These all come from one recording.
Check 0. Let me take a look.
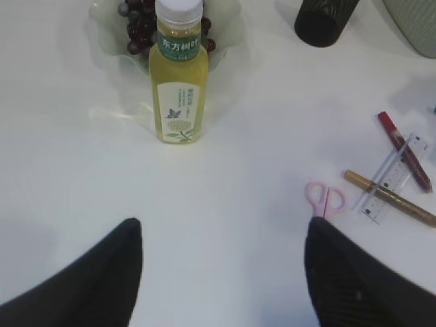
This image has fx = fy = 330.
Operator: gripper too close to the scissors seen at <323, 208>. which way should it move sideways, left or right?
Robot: left
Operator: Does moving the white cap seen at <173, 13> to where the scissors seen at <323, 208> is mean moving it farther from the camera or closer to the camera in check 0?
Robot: farther
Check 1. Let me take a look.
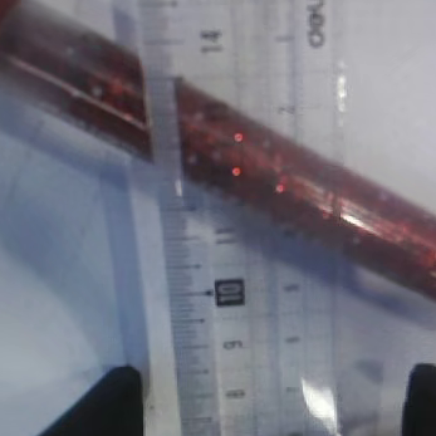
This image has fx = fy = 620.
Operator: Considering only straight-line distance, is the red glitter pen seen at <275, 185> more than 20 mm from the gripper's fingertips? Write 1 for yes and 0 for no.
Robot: 1
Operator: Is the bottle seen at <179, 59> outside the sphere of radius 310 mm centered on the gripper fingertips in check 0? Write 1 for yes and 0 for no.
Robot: 0
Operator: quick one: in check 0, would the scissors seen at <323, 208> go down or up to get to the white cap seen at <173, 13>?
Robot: up
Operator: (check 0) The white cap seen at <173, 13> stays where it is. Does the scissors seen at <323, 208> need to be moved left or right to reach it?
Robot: left
